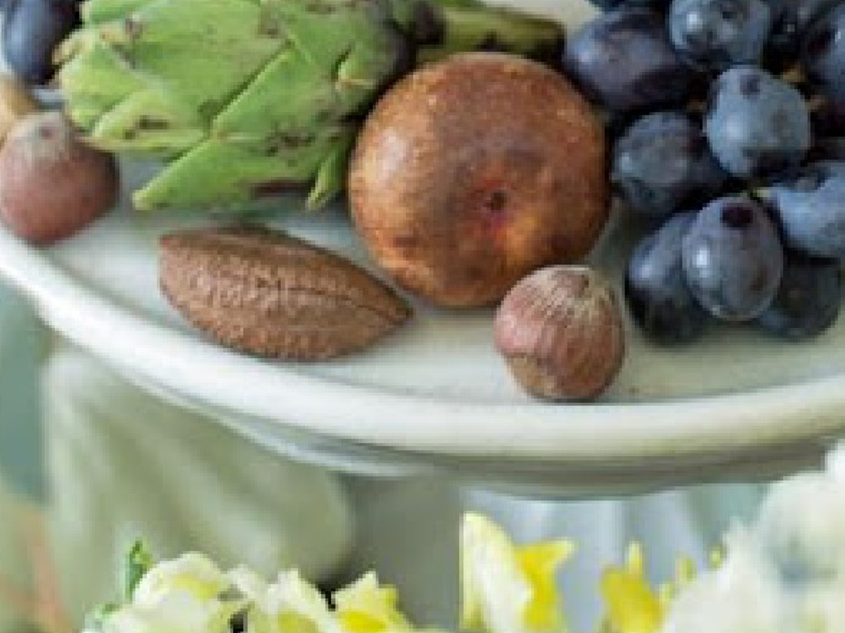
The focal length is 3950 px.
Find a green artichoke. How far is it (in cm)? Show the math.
Location: (264, 49)
Edge pixels: (65, 101), (553, 23)
Size in pixels = sqrt((553 - 65)^2 + (101 - 23)^2) = 494 px
True size ≈ 8.7 cm
Depth = focal length * true size / size in pixels = 3950 * 8.7 / 494 = 69.6 cm
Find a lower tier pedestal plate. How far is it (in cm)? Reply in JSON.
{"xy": [661, 393], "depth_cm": 67.2}
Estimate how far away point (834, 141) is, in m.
0.69
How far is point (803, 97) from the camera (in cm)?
69.4
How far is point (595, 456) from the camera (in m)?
0.67
